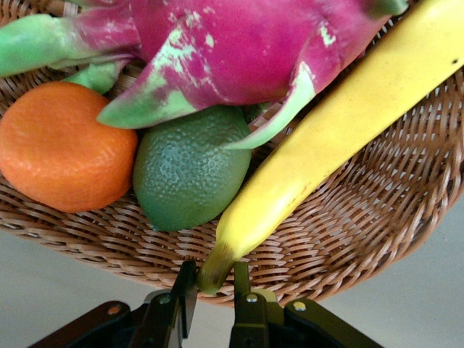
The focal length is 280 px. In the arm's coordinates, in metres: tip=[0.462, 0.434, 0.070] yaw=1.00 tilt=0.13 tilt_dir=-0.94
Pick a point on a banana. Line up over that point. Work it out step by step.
Banana: pixel (419, 54)
Where the gripper would land: (215, 277)
Offset right in the image ≈ 0.093 m
Offset up in the image ≈ 0.118 m
Image right, in the arm's axes = (cos(yaw), sin(yaw)) = (cos(1.00), sin(1.00)) = (0.540, 0.841)
Image up, in the arm's axes = (-sin(yaw), cos(yaw)) = (-0.841, 0.540)
Move = offset right * image right + offset up * image up = 0.093 * (0.540, 0.841) + 0.118 * (-0.841, 0.540) = (-0.049, 0.142) m
Target = tip + move = (0.462, 0.434) + (-0.049, 0.142) = (0.413, 0.576) m
Length of the move = sqrt((-0.049)^2 + 0.142^2) = 0.150 m
Lined up before the move (within 0.02 m)? 0.150 >= 0.02, so no
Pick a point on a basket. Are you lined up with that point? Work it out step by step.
Basket: pixel (374, 212)
Where the gripper would land: (215, 277)
Offset right in the image ≈ 0.101 m
Offset up in the image ≈ 0.030 m
Image right, in the arm's axes = (cos(yaw), sin(yaw)) = (cos(1.00), sin(1.00)) = (0.540, 0.841)
Image up, in the arm's axes = (-sin(yaw), cos(yaw)) = (-0.841, 0.540)
Move = offset right * image right + offset up * image up = 0.101 * (0.540, 0.841) + 0.030 * (-0.841, 0.540) = (0.029, 0.101) m
Target = tip + move = (0.462, 0.434) + (0.029, 0.101) = (0.491, 0.535) m
Length of the move = sqrt(0.029^2 + 0.101^2) = 0.105 m
Lined up (within 0.02 m)? 0.105 >= 0.02, so no
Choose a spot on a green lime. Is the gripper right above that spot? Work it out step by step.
Green lime: pixel (187, 177)
Where the gripper would land: (215, 277)
Offset right in the image ≈ -0.013 m
Offset up in the image ≈ 0.061 m
Image right, in the arm's axes = (cos(yaw), sin(yaw)) = (cos(1.00), sin(1.00)) = (0.540, 0.841)
Image up, in the arm's axes = (-sin(yaw), cos(yaw)) = (-0.841, 0.540)
Move = offset right * image right + offset up * image up = -0.013 * (0.540, 0.841) + 0.061 * (-0.841, 0.540) = (-0.058, 0.022) m
Target = tip + move = (0.462, 0.434) + (-0.058, 0.022) = (0.404, 0.456) m
Length of the move = sqrt((-0.058)^2 + 0.022^2) = 0.062 m
Lined up (within 0.02 m)? 0.062 >= 0.02, so no
